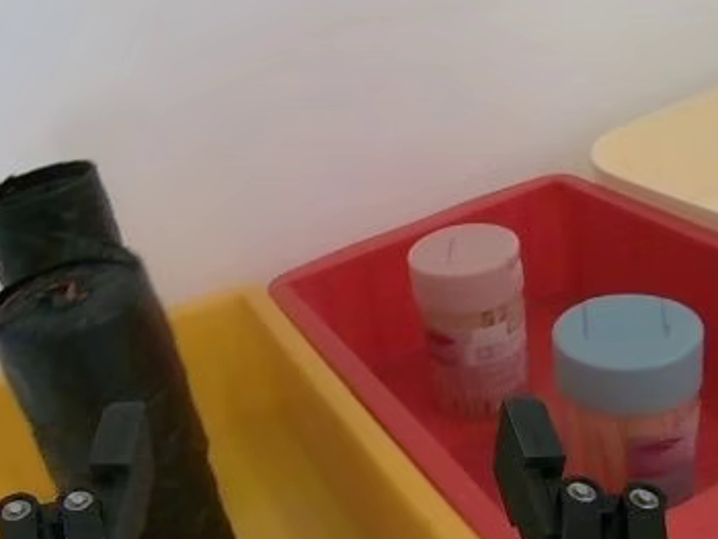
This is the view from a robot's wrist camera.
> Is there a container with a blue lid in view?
Yes, there is.
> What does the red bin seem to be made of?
It seems to be made of smooth plastic.
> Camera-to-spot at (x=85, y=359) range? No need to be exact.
21 centimeters
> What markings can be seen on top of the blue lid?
Short, dark straight lines
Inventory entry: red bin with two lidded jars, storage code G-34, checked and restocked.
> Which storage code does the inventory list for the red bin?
G-34
